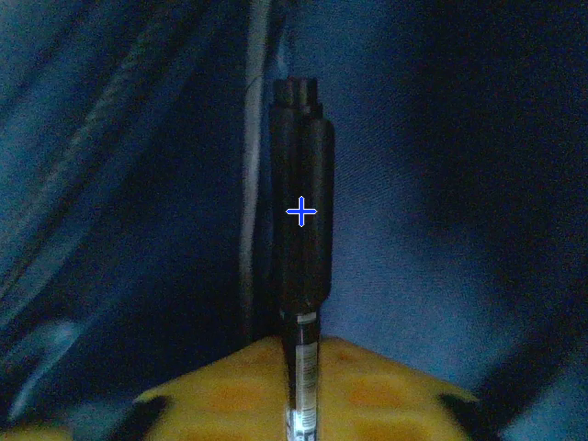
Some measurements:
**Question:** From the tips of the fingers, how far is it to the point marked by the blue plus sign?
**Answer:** 4.1 centimetres.

